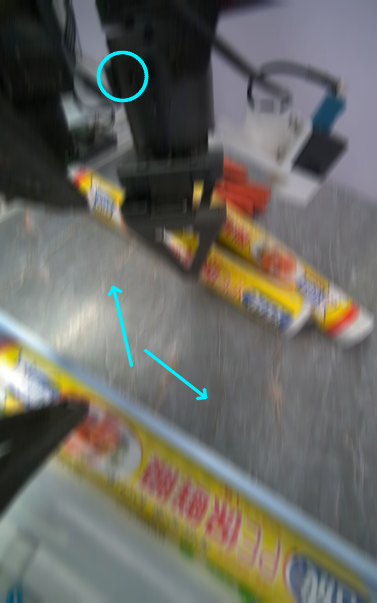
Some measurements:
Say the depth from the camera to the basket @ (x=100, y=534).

12 cm

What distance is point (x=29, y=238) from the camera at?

24 cm

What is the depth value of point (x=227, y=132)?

15 cm

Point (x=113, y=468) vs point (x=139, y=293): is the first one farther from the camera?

no

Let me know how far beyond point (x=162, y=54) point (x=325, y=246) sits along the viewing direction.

21 cm

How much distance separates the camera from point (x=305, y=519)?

10 cm

